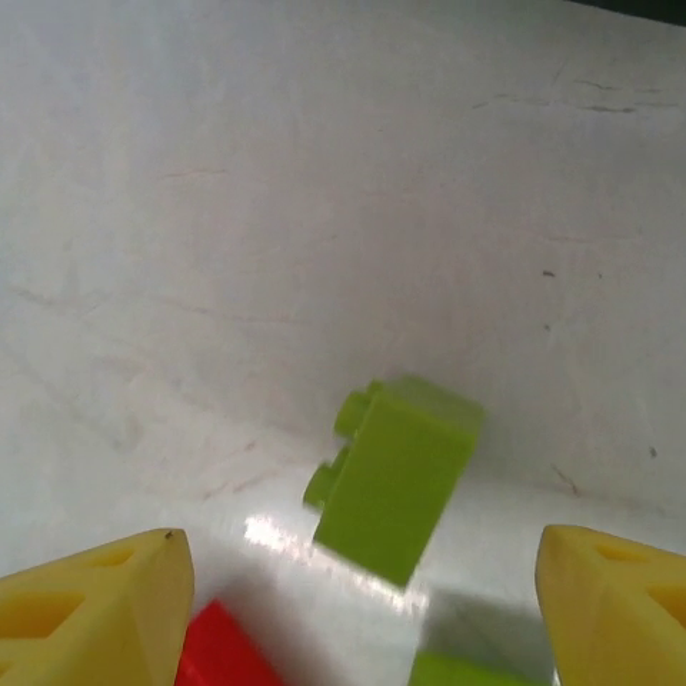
lateral correction for the red brick at <225, 650> = Left
the lime green brick at <392, 476> lateral offset from jaws = Right by 0.2 inches
forward gap from fingertips along the tool axis to the red brick at <225, 650> = 0.7 inches
camera-to-lime green brick at <392, 476> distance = 3.8 inches
